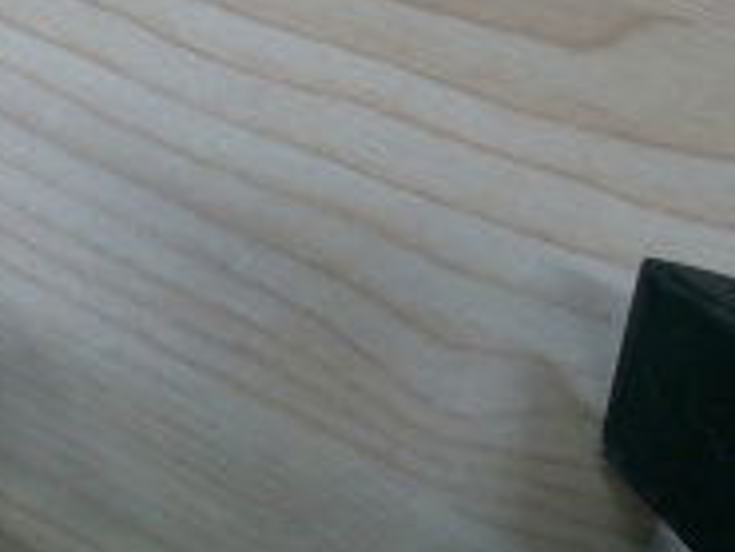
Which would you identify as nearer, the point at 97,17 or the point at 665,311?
the point at 665,311

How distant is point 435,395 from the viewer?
0.356 feet

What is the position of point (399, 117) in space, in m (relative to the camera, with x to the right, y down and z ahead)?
(0.004, -0.023, 0.127)

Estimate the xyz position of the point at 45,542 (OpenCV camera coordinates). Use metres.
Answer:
(-0.036, 0.030, 0.091)

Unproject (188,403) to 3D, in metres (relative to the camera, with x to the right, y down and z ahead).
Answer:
(-0.021, 0.015, 0.102)

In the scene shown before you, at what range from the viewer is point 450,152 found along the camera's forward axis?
4.94 inches

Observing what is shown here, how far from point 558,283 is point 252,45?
2.16 inches

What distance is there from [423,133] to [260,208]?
0.088 ft

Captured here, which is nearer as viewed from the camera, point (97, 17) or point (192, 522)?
point (192, 522)

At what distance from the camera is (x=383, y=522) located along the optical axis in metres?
0.100

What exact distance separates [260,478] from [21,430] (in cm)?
2.9

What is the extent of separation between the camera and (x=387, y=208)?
0.120 m

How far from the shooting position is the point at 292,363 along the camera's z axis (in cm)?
10.7

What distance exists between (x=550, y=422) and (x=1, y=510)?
0.065 m

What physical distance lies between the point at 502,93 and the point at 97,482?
0.261 ft

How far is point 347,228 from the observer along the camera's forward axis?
117 mm

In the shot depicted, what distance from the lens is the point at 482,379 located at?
0.111m

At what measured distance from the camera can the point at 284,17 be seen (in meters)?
0.132

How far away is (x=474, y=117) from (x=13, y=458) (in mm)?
79

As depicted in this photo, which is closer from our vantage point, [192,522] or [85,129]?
[192,522]

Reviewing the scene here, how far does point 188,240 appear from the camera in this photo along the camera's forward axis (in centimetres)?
11.2
